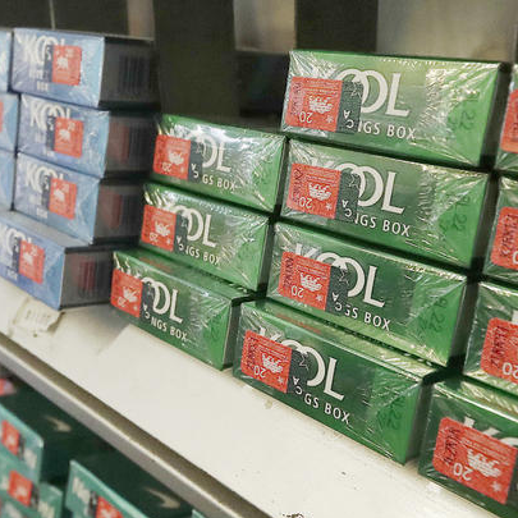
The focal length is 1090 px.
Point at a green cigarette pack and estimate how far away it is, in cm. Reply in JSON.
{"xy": [394, 104], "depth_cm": 28.2}
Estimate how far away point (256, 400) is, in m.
0.317
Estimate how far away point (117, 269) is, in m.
0.359
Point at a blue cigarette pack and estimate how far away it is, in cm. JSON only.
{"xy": [85, 68], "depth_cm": 34.8}
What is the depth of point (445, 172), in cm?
27.5
